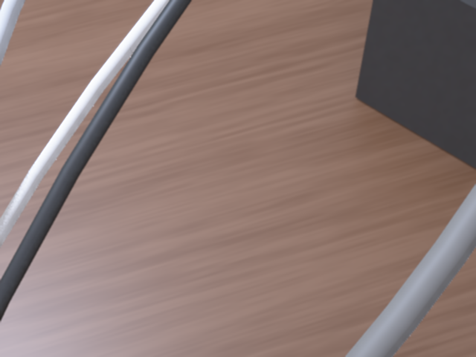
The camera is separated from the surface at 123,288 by 18in.
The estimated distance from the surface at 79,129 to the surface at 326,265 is 7in.
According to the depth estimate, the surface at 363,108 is 20in from the camera.
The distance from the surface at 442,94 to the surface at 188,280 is 7in.
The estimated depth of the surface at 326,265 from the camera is 18in.
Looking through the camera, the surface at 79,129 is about 20in away.
